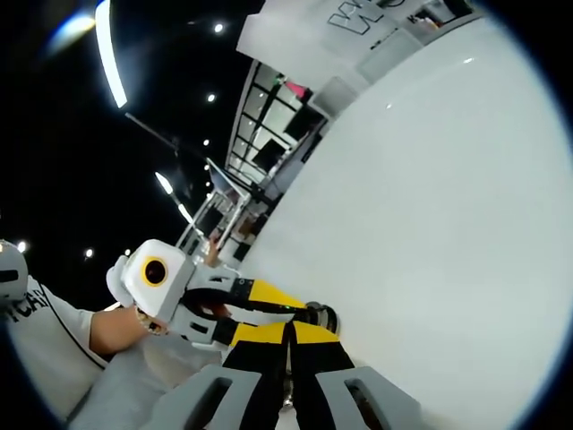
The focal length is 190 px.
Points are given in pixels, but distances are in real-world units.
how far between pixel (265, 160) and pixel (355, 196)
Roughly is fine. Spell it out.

Two hundred sixty-eight centimetres

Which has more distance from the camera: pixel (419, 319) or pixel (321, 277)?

Pixel (321, 277)

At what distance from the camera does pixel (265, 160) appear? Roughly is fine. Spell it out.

Two hundred sixty-eight centimetres

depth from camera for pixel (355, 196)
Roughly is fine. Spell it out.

Twenty-three centimetres

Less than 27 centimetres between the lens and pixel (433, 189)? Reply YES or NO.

YES

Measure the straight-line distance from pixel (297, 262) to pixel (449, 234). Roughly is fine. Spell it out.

Nineteen centimetres

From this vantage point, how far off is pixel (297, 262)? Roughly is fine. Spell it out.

Twenty-five centimetres

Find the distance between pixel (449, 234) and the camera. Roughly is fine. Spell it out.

Nine centimetres

